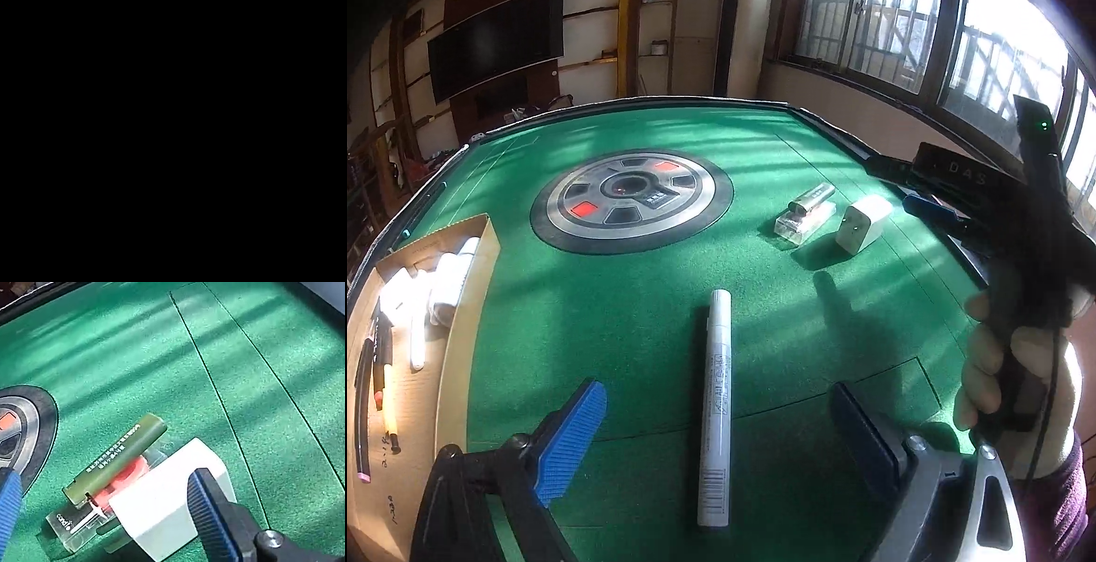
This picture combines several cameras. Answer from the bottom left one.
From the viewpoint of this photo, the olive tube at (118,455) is 8.2in away.
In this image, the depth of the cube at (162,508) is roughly 5.9in.
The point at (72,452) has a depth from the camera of 10.4in.
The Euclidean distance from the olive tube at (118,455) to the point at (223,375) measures 4.5in.
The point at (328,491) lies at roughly 6.8in from the camera.
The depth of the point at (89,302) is 19.6in.
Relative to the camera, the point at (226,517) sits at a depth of 3.7in.
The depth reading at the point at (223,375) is 10.7in.
